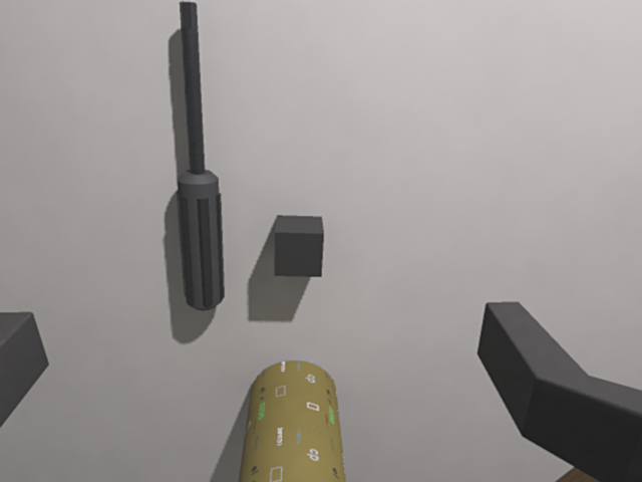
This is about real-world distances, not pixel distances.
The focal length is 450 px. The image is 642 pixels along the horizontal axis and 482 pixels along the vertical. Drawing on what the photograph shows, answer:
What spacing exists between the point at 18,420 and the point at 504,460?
0.324 metres

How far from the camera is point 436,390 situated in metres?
0.291

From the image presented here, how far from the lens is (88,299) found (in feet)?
0.831

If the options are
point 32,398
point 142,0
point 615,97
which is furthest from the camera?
point 32,398

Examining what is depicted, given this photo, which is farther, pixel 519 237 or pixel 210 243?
pixel 519 237

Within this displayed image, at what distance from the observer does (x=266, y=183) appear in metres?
0.231

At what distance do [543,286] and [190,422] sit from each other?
0.766ft

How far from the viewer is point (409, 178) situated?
23.3cm

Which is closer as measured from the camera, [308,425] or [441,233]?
[308,425]

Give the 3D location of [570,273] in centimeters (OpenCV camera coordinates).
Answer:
(14.3, 1.9, 26.0)

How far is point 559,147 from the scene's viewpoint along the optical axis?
0.755ft

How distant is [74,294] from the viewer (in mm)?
252

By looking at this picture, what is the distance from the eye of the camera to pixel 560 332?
0.908 ft

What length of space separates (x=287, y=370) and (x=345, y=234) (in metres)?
0.087

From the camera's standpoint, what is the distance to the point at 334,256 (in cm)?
24.9

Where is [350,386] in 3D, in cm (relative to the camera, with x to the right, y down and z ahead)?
(1.9, 9.1, 28.6)

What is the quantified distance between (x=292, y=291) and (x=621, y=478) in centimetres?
19.3

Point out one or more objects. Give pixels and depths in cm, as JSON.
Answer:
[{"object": "cube", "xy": [299, 246], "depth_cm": 22.0}, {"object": "screwdriver", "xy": [198, 188], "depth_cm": 21.0}]
